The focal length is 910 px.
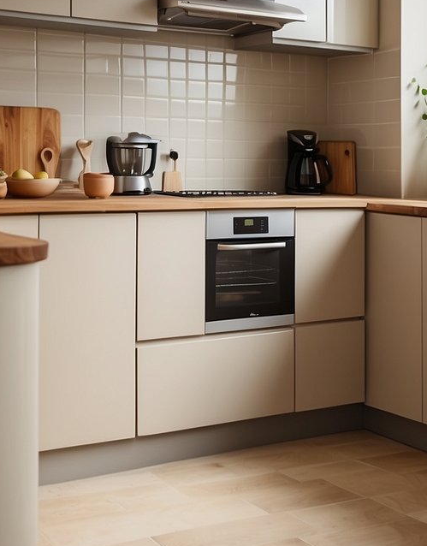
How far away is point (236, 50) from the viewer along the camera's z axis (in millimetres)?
4053

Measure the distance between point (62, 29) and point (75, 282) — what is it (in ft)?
3.81

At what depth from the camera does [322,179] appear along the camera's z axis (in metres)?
4.11

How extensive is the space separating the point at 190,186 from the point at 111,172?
41 cm

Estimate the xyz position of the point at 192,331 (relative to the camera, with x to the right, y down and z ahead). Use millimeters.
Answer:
(-72, 208, 3261)

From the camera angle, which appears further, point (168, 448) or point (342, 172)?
point (342, 172)

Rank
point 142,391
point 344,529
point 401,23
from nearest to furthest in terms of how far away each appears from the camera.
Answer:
1. point 344,529
2. point 142,391
3. point 401,23

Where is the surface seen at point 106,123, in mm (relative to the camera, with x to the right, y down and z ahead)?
(-440, -616, 3737)

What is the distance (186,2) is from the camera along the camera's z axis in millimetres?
3348

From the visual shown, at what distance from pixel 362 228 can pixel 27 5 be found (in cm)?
152

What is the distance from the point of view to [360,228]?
11.7ft

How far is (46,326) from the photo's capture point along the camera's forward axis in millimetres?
2968

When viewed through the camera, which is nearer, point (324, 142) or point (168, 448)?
point (168, 448)

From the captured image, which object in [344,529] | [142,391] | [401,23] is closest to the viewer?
[344,529]

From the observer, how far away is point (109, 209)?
3010 mm

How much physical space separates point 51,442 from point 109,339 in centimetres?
38

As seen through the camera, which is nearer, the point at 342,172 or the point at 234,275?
the point at 234,275

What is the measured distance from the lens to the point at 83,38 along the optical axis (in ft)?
12.0

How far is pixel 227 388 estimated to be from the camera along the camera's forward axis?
3.35 metres

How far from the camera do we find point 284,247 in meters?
3.42

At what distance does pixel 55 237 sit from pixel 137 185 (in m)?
0.76

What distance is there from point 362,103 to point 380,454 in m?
1.63

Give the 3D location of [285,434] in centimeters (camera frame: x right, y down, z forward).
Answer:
(28, 63, 356)
